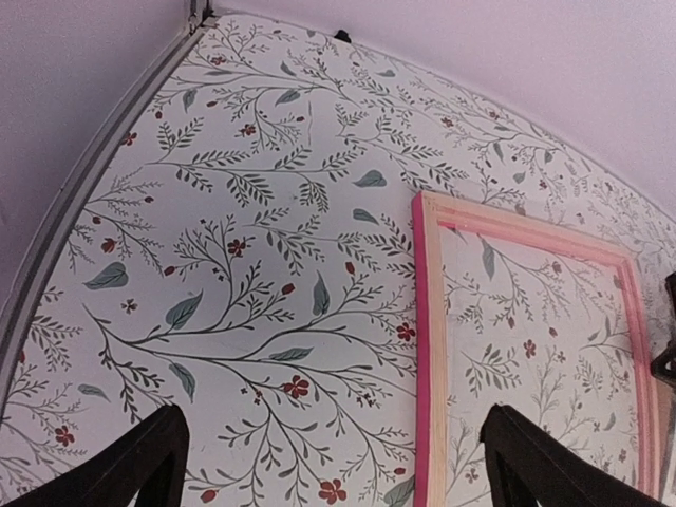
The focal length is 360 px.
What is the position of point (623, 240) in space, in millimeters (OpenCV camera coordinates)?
(415, -11, 402)

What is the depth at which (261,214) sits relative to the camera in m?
0.270

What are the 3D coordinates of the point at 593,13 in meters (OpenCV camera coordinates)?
(0.311, -0.283, 0.290)

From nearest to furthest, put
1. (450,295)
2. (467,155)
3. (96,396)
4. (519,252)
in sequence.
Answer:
(96,396) → (450,295) → (519,252) → (467,155)

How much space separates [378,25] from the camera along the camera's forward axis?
0.395m

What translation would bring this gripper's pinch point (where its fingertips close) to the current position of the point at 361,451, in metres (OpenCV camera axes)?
(0.018, 0.085, 0.121)

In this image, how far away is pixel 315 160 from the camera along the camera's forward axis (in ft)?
1.001

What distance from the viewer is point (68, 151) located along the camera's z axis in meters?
0.265

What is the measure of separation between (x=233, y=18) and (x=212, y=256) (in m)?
0.317

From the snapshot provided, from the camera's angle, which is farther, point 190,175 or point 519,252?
point 519,252

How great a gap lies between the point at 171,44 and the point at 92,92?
0.499 feet

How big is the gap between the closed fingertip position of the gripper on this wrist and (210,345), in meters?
0.151

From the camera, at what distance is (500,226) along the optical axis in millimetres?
320

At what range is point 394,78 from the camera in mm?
388

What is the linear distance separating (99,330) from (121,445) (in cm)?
17.4

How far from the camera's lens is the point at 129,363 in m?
0.200

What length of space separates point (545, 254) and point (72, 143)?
48.7cm

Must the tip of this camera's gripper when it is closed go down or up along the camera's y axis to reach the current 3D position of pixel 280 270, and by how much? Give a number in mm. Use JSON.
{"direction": "up", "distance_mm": 36}

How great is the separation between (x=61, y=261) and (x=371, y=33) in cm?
42.6

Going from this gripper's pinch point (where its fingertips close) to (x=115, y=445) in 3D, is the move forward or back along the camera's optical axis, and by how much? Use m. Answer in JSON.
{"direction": "back", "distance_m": 0.028}

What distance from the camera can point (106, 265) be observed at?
0.221m

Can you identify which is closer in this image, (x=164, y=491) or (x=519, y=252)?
(x=164, y=491)

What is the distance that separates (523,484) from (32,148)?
35.4 cm

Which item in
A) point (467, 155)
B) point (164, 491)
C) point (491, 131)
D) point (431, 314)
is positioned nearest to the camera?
point (164, 491)

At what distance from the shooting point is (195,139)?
0.927 feet

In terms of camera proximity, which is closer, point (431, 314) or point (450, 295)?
point (431, 314)

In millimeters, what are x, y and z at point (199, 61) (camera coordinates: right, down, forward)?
(-142, -195, 324)
